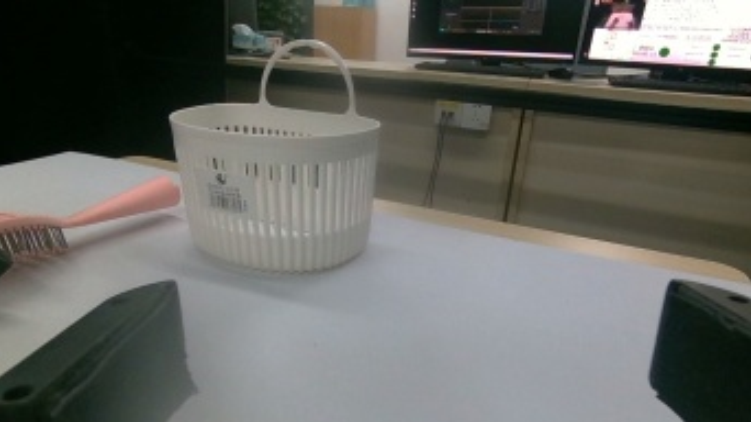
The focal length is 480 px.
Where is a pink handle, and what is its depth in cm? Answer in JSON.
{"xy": [124, 203], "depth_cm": 38.9}
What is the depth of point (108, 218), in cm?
38.2
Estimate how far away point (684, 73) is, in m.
1.463
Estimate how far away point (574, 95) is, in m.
1.304
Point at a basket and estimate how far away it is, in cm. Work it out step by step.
Location: (275, 187)
Edges: (180, 175), (378, 144)
Size in pixels = sqrt((378 - 180)^2 + (175 - 144)^2) = 200 px
Real size: about 14.3 cm
Depth = focal length * real size / size in pixels = 480 * 14.3 / 200 = 34.3 cm
